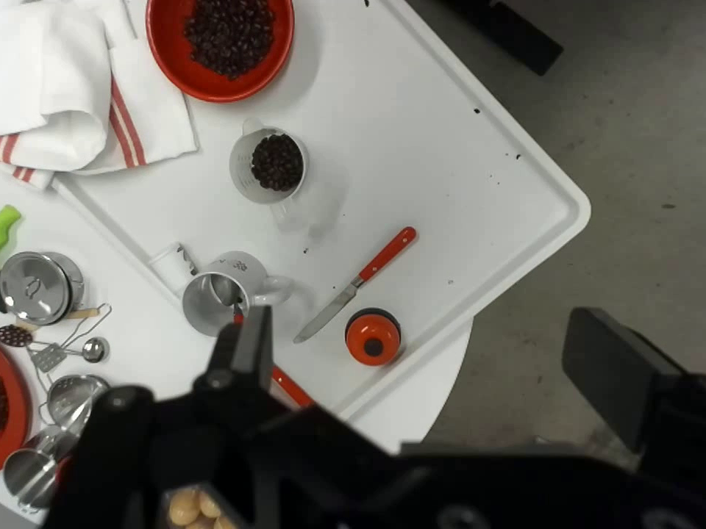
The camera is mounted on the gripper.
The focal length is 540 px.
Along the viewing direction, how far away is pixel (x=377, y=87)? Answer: 24.8in
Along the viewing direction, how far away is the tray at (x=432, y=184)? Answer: 25.5in
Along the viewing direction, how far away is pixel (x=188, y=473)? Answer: 4.4in
